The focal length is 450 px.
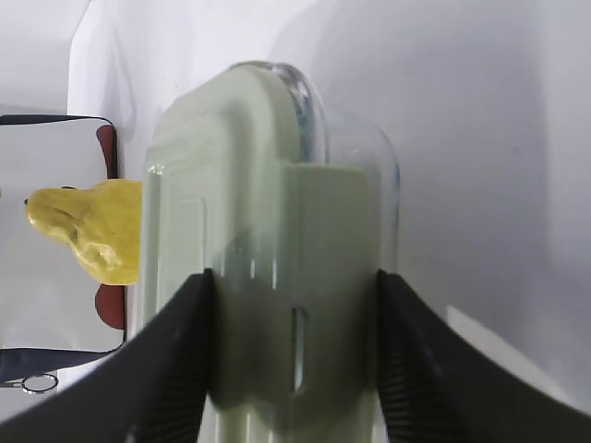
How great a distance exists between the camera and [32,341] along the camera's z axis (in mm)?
372

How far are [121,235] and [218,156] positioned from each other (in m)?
0.196

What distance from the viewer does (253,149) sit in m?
0.110

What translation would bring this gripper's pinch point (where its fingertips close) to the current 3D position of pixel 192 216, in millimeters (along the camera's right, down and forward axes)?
(-31, -22, 16)

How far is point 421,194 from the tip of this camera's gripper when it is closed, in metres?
0.054

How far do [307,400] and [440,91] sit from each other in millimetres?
96

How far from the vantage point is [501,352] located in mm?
120

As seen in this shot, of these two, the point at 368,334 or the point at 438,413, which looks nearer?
the point at 438,413

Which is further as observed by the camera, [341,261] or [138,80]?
[138,80]

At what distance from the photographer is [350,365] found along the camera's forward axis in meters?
0.106

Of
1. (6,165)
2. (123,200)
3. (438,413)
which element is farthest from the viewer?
(6,165)

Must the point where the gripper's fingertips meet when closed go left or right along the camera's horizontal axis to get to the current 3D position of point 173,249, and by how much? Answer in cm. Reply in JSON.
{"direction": "left", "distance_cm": 4.0}

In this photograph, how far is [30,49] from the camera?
2.484 feet

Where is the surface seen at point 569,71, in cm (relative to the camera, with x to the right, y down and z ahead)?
(6.4, -3.2, 10.8)

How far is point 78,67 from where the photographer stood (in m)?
0.675

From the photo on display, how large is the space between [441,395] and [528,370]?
0.062 metres

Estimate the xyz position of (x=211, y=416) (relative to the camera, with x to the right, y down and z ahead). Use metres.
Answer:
(-0.021, 0.051, 0.110)

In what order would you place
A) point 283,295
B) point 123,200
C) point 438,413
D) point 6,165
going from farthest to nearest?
point 6,165
point 123,200
point 283,295
point 438,413

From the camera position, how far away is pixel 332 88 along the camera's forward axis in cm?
18.1

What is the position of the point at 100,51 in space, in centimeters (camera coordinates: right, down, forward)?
(-23.7, -18.5, 55.0)

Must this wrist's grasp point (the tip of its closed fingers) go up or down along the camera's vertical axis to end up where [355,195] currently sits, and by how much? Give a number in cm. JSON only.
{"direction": "up", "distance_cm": 2.8}

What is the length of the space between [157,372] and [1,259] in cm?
35.5

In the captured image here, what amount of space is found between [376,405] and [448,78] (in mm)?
94

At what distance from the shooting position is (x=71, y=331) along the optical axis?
384mm

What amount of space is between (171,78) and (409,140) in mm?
242

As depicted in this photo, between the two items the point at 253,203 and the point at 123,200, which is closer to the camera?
the point at 253,203

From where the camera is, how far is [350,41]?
0.173 metres
